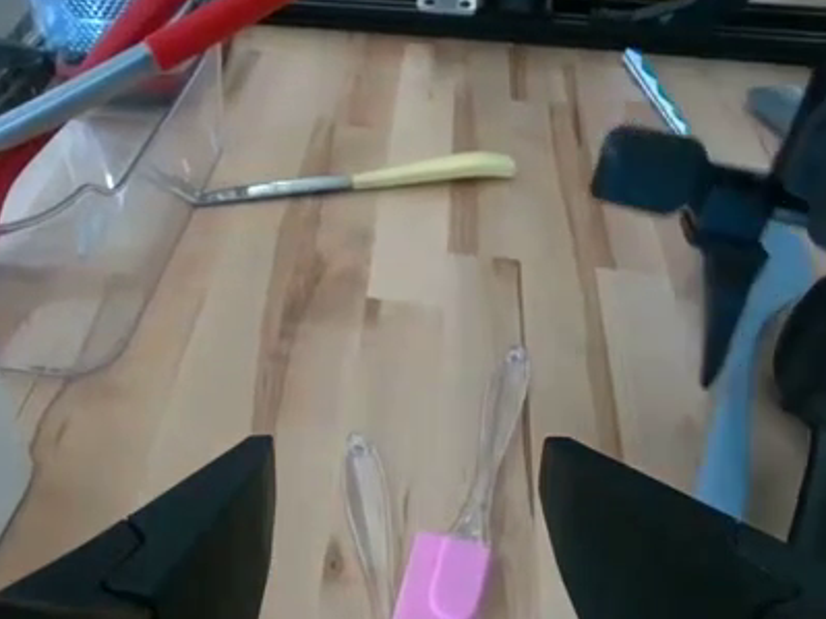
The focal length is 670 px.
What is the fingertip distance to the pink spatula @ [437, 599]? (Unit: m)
0.172 meters.
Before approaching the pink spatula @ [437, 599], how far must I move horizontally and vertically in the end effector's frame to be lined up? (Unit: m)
0.024 meters right / 0.125 meters down.
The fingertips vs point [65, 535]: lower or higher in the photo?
Higher.
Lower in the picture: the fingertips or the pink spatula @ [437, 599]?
The pink spatula @ [437, 599].
